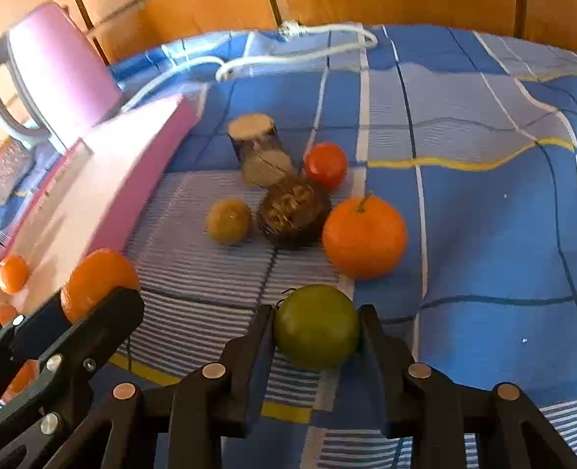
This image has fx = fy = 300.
If you measured from the camera, how much farther would the small yellowish fruit at pixel (229, 221) be than the tangerine at pixel (364, 236)?
3.7 cm
Could you estimate how far the green fruit at pixel (316, 329) is from the camera?
10.2 cm
How much distance lies between the red tomato at pixel (326, 165) and the tangerine at pixel (364, 236), point to point?
6.2 cm
